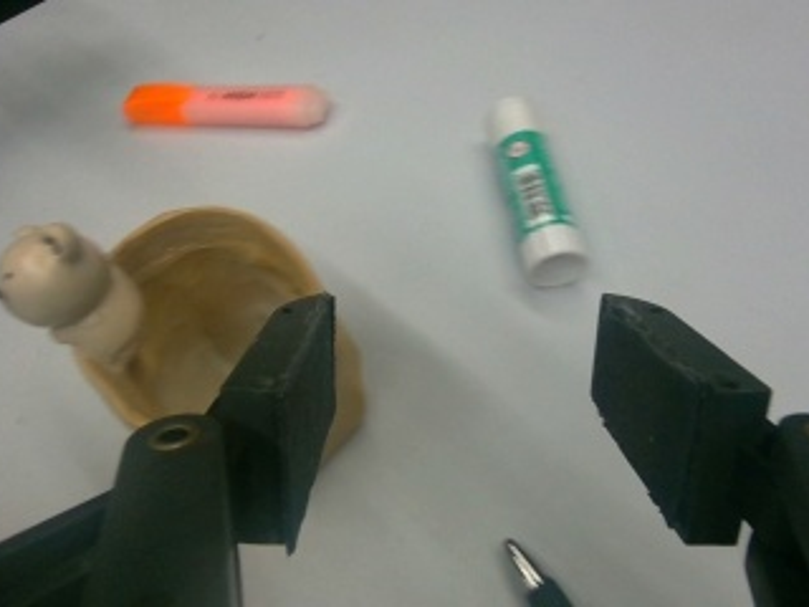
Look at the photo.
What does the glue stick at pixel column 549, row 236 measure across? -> Approximately 2.2 centimetres.
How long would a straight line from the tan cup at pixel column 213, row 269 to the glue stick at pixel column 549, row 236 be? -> Approximately 12.6 centimetres.
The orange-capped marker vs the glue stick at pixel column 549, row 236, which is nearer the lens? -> The glue stick.
